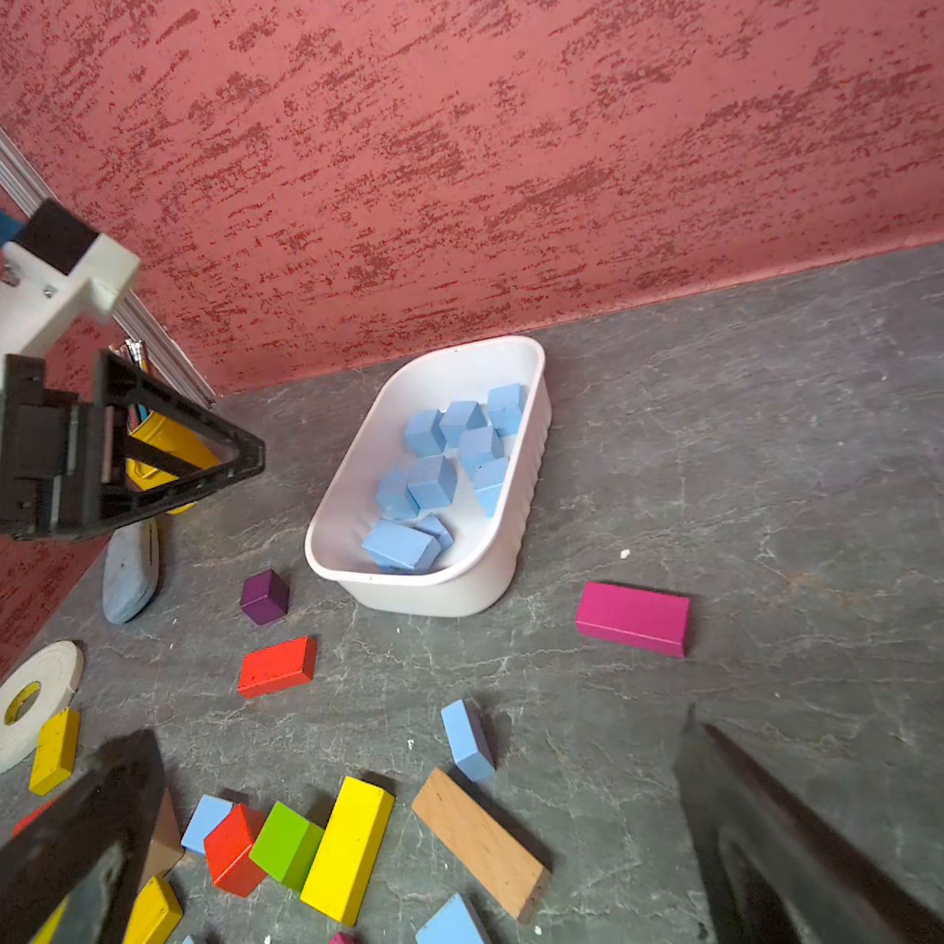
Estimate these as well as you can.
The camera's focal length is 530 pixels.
required lateral move for the pink block seen at <636, 617>: right
forward reach from the fingertips to the pink block seen at <636, 617>: 0.178 m
the blue block seen at <462, 725> camera distance: 0.299 m
the white tub seen at <451, 375> left/right of gripper: right
fingertips to the paler blue cube seen at <431, 477>: 0.357 m
forward gap from the gripper tips along the approach axis to the white tub seen at <451, 375>: 0.440 m
